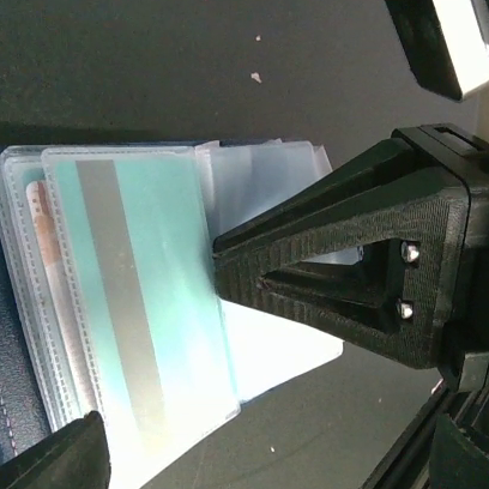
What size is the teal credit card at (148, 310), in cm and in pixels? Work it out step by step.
Actual size ≈ 9.4 cm
Endpoints: (118, 149), (177, 456)
Size in pixels = √((177 - 118)² + (456 - 149)²) = 313 px
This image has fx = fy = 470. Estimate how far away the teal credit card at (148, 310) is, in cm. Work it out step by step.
Distance = focal length × actual size / size in pixels = 470 × 9.4 / 313 = 14.1 cm
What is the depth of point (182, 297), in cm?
15.0
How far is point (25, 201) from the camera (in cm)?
11.7
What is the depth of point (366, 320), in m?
0.157
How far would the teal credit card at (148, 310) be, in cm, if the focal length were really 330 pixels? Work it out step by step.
Distance = focal length × actual size / size in pixels = 330 × 9.4 / 313 = 9.9 cm
